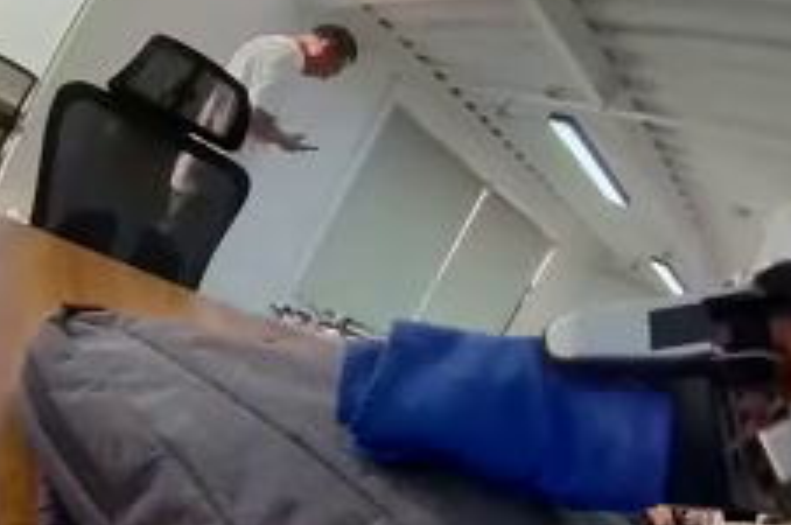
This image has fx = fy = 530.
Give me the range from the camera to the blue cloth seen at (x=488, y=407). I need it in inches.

About 9.0 inches

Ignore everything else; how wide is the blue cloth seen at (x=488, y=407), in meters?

About 0.068 meters

